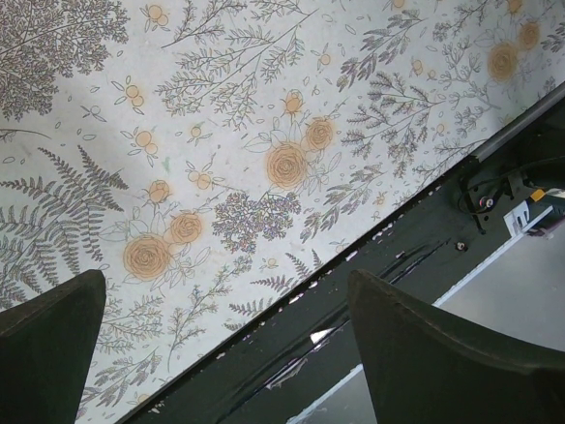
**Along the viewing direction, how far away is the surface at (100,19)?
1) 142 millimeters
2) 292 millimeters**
2

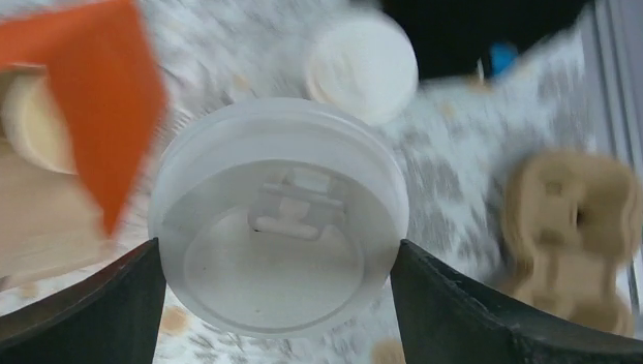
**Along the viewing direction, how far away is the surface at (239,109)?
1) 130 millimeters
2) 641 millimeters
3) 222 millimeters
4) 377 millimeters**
1

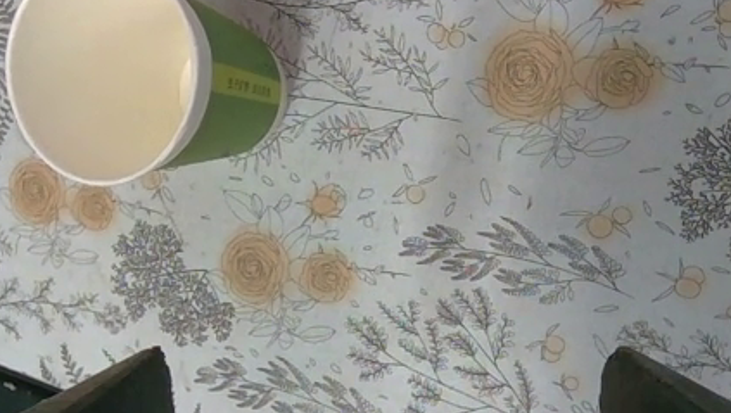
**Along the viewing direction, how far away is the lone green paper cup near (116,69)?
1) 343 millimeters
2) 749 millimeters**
1

